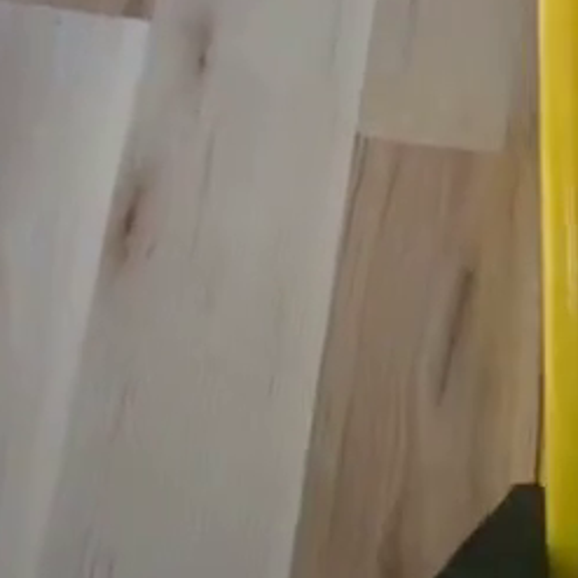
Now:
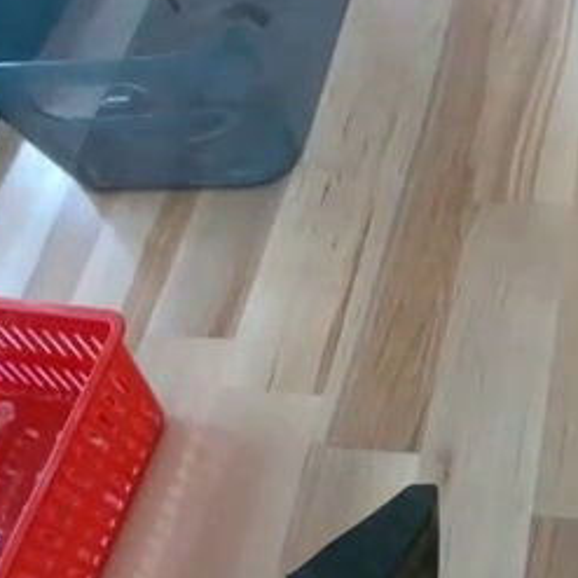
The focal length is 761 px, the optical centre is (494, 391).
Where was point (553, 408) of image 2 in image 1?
out of view
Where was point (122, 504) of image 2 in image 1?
out of view
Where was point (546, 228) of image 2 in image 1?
out of view
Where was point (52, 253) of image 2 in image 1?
out of view
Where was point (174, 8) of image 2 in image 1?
out of view
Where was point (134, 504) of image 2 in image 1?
out of view
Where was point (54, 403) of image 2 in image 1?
out of view
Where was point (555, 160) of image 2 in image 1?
out of view
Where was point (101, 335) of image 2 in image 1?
out of view
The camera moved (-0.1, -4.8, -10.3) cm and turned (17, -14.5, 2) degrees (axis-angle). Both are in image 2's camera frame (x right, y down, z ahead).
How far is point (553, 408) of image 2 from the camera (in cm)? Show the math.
Match in image 1: out of view, so can't triangulate
Depth by eye ~ 28.6 cm
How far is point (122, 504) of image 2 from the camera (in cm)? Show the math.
Match in image 1: out of view, so can't triangulate
Depth by eye ~ 28.9 cm
